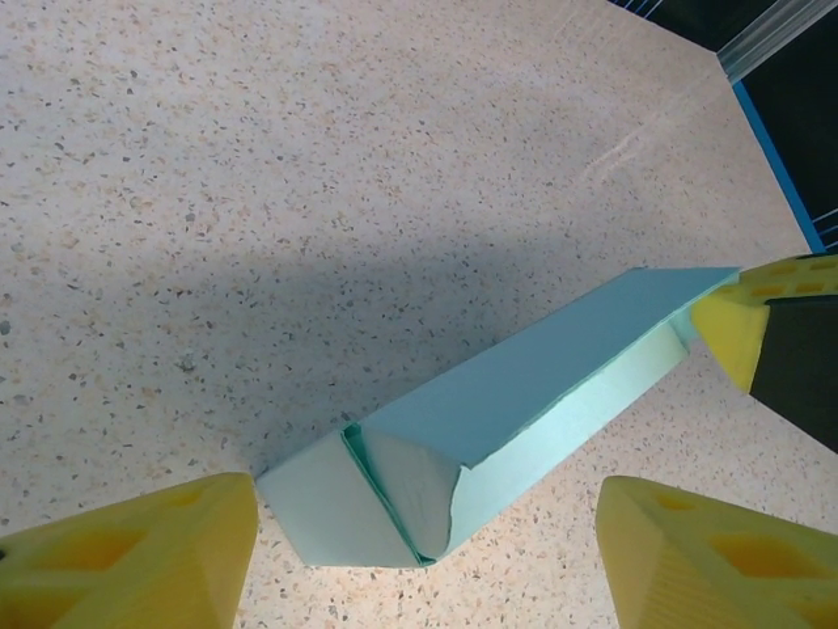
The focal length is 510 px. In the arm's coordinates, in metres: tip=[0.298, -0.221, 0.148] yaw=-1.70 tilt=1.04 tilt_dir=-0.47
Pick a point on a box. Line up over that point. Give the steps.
Box: at (524, 408)
Spot straight below the gripper: (253, 538)
Offset right in the picture ≈ 0.030 m
Offset up in the picture ≈ 0.024 m
Picture right, in the arm's axes = (cos(yaw), sin(yaw)) = (cos(-1.70), sin(-1.70)) = (-0.129, -0.992)
Picture up, in the arm's axes = (-sin(yaw), cos(yaw)) = (0.992, -0.129)
Move = offset right × picture right + offset up × picture up = 0.030 × (-0.129, -0.992) + 0.024 × (0.992, -0.129) = (0.020, -0.033) m
New position = tip + move = (0.298, -0.221) + (0.020, -0.033) = (0.318, -0.254) m
Distance to move = √(0.020² + (-0.033)²) = 0.039 m
Lined up before the move (within 0.02 m)? 0.039 ≥ 0.02, so no
